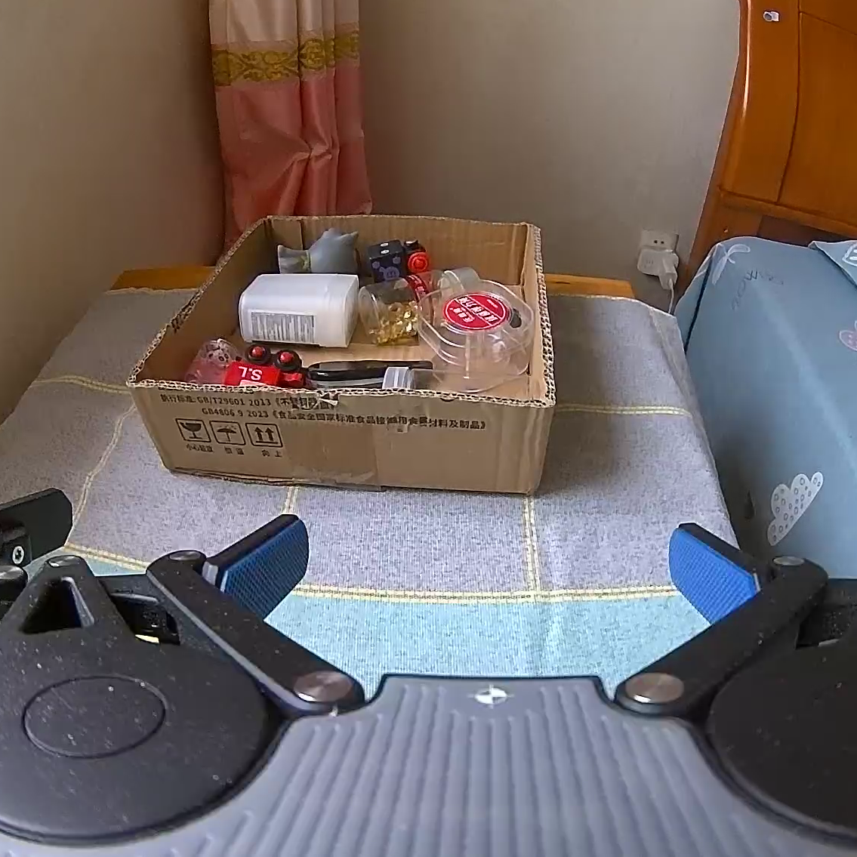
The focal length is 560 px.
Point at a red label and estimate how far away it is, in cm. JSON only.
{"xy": [473, 313], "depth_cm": 38.7}
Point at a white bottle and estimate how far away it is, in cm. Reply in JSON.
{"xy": [297, 309], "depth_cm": 38.6}
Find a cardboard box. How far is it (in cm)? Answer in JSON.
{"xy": [419, 439], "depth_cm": 30.9}
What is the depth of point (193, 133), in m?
0.719
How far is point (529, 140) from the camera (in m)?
1.068
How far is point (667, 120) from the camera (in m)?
1.022
